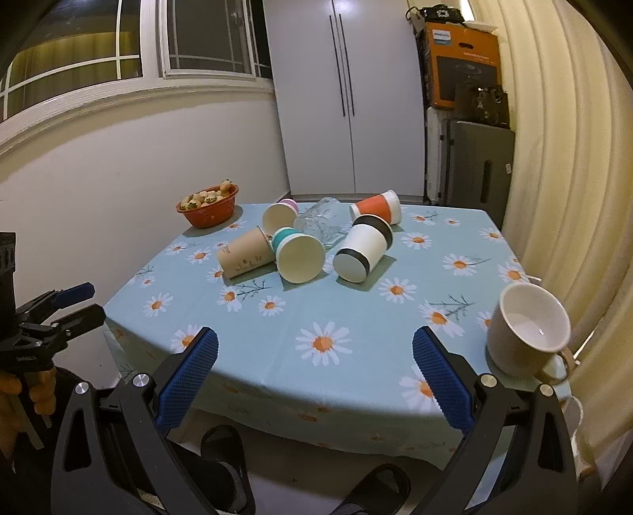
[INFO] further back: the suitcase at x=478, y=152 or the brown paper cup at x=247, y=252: The suitcase
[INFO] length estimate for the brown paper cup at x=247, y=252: 8.7cm
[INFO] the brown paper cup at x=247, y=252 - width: 5.8cm
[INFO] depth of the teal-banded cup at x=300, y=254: 35.3cm
